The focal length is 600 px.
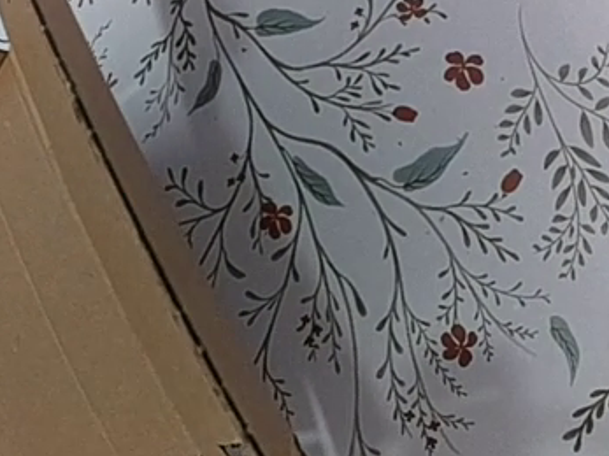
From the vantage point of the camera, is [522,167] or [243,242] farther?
[243,242]

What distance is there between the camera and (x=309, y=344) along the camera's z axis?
23.1 centimetres

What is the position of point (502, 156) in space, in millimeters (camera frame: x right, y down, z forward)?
(73, -26, 213)

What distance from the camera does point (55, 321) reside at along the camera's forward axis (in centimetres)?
22.6

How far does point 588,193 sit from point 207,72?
171 millimetres

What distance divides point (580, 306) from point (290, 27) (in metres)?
0.166

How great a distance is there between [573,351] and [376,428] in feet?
0.256

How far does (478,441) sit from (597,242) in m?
0.083

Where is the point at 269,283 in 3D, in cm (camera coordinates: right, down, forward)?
(-1.4, 2.2, 24.0)

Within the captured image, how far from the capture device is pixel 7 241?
0.769ft

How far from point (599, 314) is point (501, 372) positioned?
0.041 meters

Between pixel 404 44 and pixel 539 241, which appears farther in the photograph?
pixel 404 44

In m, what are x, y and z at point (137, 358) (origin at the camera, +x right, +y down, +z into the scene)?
(-0.059, 0.046, 0.204)

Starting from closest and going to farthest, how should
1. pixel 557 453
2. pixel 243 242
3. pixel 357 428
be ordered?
pixel 557 453
pixel 357 428
pixel 243 242

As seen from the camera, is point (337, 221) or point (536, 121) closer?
point (536, 121)

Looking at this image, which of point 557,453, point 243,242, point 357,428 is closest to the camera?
point 557,453

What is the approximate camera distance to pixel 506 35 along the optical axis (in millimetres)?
218

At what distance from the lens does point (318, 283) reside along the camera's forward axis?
23.3cm

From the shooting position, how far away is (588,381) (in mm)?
190

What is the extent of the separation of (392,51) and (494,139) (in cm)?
5.6

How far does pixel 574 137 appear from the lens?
0.669ft

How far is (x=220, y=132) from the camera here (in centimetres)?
25.9

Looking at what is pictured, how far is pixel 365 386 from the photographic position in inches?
8.67
